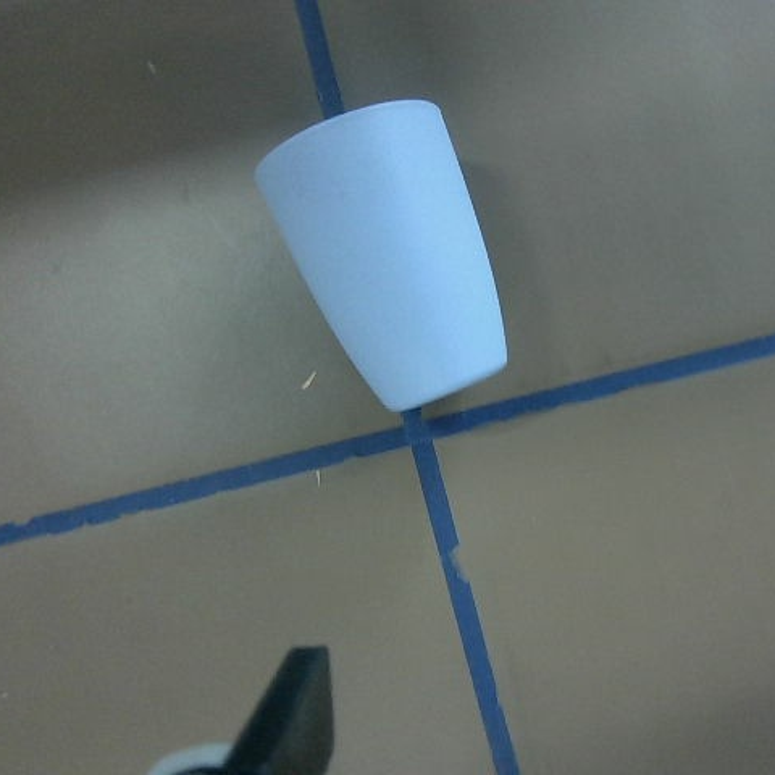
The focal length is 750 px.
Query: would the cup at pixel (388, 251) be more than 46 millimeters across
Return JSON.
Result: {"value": true}
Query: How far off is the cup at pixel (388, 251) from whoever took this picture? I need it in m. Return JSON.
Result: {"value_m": 0.273}
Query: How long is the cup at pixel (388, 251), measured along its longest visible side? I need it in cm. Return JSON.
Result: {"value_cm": 10.6}
